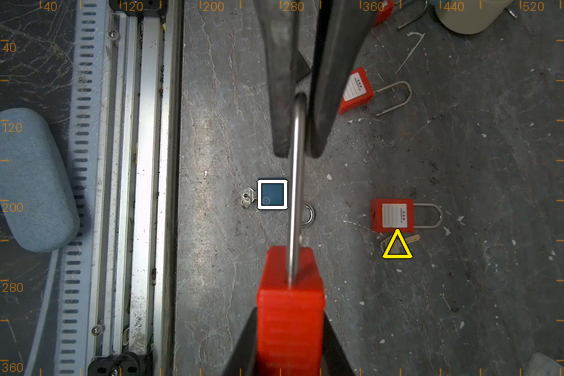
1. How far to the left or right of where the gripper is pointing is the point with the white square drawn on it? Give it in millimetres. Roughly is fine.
16 millimeters to the left
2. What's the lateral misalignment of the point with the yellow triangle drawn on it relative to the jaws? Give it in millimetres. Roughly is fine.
144 millimeters to the right
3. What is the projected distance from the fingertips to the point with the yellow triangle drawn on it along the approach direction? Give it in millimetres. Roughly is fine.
161 millimeters
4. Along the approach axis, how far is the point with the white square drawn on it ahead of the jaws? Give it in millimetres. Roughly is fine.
179 millimeters
